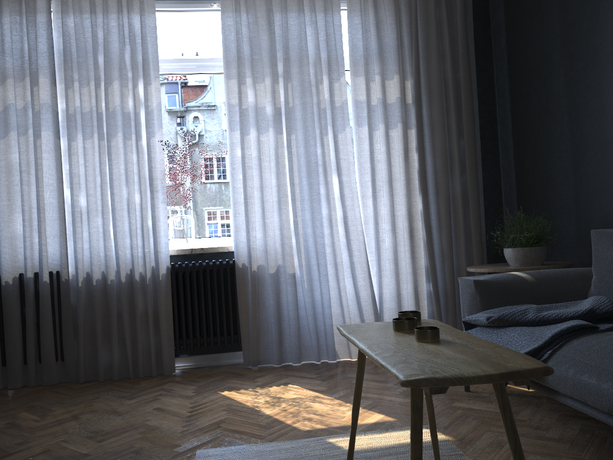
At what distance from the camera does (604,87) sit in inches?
115

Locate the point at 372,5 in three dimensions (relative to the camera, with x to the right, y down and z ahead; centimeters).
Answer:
(47, -167, 380)

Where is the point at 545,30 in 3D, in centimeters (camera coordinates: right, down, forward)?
(154, -134, 341)

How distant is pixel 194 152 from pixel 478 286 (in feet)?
7.70

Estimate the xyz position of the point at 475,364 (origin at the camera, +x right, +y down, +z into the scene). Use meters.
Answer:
(0.35, 0.26, 1.09)

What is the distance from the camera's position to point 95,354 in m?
3.51

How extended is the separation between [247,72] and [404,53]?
3.68ft

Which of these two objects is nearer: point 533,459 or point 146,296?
point 533,459

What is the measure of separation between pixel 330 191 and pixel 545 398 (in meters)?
1.83

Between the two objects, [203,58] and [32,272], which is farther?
[203,58]

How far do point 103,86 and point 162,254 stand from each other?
3.90 ft

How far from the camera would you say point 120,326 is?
3532 millimetres

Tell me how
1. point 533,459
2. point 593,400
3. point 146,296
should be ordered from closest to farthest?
1. point 593,400
2. point 533,459
3. point 146,296

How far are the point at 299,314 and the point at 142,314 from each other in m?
1.05

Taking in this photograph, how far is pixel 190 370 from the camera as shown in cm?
365

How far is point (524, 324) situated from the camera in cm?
224

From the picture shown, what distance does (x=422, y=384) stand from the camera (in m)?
1.01

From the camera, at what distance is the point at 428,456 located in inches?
77.1

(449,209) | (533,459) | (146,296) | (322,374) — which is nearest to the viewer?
(533,459)

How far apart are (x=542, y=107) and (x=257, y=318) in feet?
7.76

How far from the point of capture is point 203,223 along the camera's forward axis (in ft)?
13.1

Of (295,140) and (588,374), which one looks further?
(295,140)

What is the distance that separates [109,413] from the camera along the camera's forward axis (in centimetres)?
276
